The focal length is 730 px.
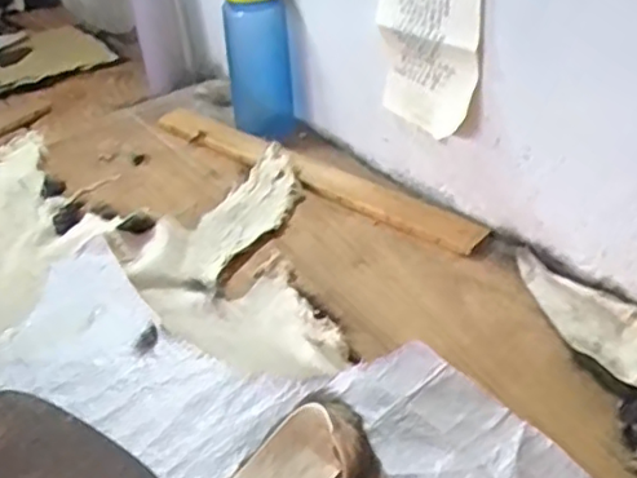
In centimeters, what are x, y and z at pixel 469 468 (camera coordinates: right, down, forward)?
(10.6, 16.1, 51.5)

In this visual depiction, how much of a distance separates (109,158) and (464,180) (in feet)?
1.54

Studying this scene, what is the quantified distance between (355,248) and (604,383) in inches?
10.95

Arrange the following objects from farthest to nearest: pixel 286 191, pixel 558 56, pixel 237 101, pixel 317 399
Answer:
1. pixel 237 101
2. pixel 286 191
3. pixel 558 56
4. pixel 317 399

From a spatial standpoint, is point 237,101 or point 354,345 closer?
point 354,345

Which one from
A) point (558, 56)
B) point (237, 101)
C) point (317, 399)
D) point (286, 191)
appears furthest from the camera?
point (237, 101)

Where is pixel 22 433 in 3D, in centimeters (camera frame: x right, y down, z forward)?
(-23.5, 15.4, 56.9)

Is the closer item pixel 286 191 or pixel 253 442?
pixel 253 442

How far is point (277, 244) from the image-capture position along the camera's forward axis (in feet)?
2.52

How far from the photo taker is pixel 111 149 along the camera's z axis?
102.6 centimetres

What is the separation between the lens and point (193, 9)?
46.82 inches

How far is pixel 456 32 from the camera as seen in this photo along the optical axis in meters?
0.69

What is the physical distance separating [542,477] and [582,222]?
0.25m

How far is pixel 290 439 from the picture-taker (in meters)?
0.54

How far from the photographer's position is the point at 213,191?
0.86 metres

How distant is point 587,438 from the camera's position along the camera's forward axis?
0.56 m

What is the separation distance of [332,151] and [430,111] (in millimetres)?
196

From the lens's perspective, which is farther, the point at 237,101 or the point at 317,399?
the point at 237,101

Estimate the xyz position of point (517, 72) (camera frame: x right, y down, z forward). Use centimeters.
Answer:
(17.7, -14.8, 65.4)

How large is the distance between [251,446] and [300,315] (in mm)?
149

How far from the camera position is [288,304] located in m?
0.69

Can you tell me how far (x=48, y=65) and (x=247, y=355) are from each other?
1.01m

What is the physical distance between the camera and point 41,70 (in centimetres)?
138.7
